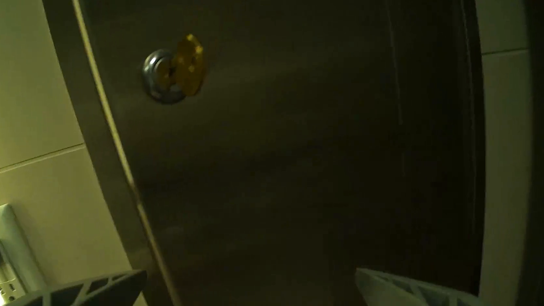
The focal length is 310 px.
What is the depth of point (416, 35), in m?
0.314
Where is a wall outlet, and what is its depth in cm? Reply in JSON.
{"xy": [17, 275], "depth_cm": 27.5}
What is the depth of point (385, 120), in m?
0.332
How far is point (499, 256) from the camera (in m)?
0.440
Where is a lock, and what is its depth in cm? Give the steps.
Location: (173, 76)
Edges: (145, 87), (205, 58)
Apparent size = √((205 − 145)² + (87 − 58)²) = 67 px
Physical size ≈ 5.9 cm
Depth = focal length × physical size / apparent size = 310 × 5.9 / 67 = 27.3 cm
